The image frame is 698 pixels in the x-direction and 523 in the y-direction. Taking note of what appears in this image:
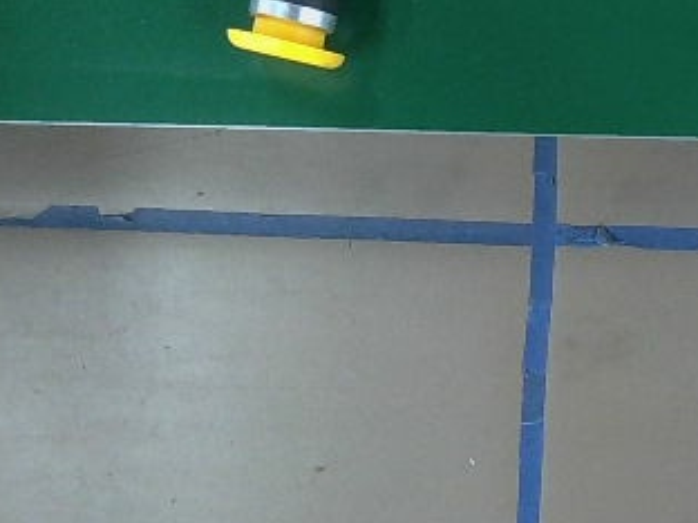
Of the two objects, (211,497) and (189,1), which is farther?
(211,497)

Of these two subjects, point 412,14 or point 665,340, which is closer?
point 412,14

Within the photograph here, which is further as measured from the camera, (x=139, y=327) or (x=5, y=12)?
(x=139, y=327)

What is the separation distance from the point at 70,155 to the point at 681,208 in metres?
0.26

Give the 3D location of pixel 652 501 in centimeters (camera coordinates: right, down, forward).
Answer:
(13.5, 10.8, 45.7)

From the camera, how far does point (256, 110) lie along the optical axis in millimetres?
369

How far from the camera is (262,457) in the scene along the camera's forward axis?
475mm

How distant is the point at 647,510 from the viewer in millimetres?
458

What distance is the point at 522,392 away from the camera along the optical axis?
0.46 metres

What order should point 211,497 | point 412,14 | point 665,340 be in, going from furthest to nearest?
point 211,497 → point 665,340 → point 412,14

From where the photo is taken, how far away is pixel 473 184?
43.9 centimetres

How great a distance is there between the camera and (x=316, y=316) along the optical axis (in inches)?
18.07

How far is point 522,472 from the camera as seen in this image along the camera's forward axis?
46.2cm

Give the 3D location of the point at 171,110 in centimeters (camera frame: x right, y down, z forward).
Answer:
(-6.2, -5.3, 37.3)

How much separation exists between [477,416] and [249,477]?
10.5cm

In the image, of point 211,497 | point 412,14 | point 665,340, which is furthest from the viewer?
point 211,497

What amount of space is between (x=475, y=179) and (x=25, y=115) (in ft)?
0.58

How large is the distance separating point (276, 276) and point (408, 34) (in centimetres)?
14.1

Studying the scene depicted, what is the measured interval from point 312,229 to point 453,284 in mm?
65

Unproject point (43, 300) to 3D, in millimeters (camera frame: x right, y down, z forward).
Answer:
(-131, 16, 473)

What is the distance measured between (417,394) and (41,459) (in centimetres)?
17.0

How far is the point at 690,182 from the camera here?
0.43 meters

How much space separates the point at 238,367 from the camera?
18.43 inches
